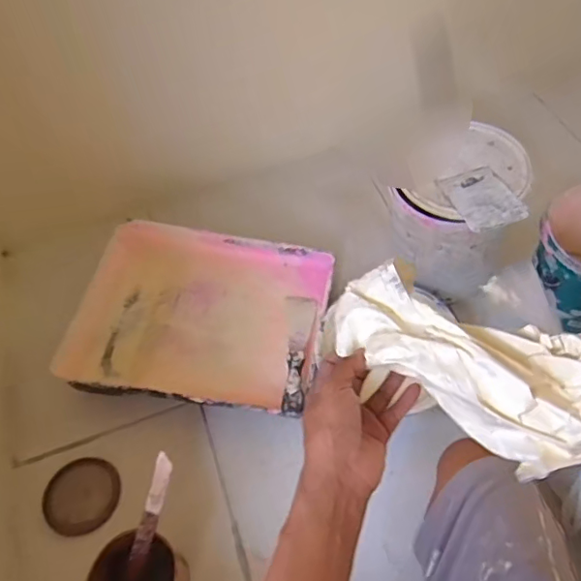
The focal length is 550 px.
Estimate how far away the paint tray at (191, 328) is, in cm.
83.7
